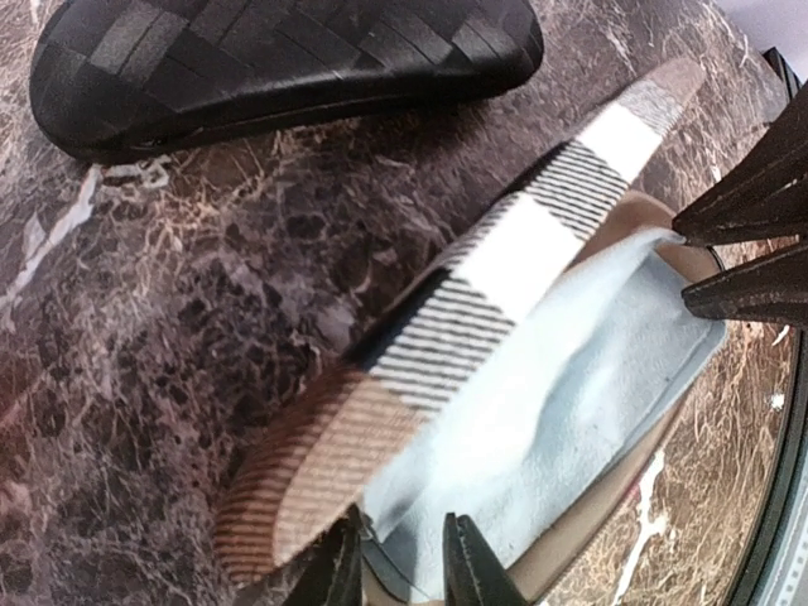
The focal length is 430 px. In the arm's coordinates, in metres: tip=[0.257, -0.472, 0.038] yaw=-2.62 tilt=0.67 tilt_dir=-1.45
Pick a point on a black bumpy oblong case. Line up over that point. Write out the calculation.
Black bumpy oblong case: pixel (279, 57)
Where the gripper would land: (395, 525)
Error right in the picture ≈ -0.034 m
Error up in the picture ≈ 0.112 m
Picture right, in the arm's axes = (cos(yaw), sin(yaw)) = (cos(-2.62), sin(-2.62)) = (-0.867, -0.498)
Picture up, in the arm's axes = (-sin(yaw), cos(yaw)) = (0.498, -0.867)
Move = error right · picture right + error up · picture up = -0.034 · (-0.867, -0.498) + 0.112 · (0.498, -0.867) = (0.085, -0.080) m
Target = tip + move = (0.257, -0.472) + (0.085, -0.080) = (0.342, -0.552) m
Length of the move = √(0.085² + (-0.080)²) = 0.117 m
Lined up to begin with (within 0.02 m)? 0.117 ≥ 0.02, so no
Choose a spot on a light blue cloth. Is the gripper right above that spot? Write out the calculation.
Light blue cloth: pixel (568, 392)
Where the gripper would land: (395, 525)
Error right in the picture ≈ 0.051 m
Error up in the picture ≈ 0.032 m
Picture right, in the arm's axes = (cos(yaw), sin(yaw)) = (cos(-2.62), sin(-2.62)) = (-0.867, -0.498)
Picture up, in the arm's axes = (-sin(yaw), cos(yaw)) = (0.498, -0.867)
Move = error right · picture right + error up · picture up = 0.051 · (-0.867, -0.498) + 0.032 · (0.498, -0.867) = (-0.028, -0.053) m
Target = tip + move = (0.257, -0.472) + (-0.028, -0.053) = (0.229, -0.525) m
Length of the move = √((-0.028)² + (-0.053)²) = 0.060 m
Lined up (within 0.02 m)? 0.060 ≥ 0.02, so no
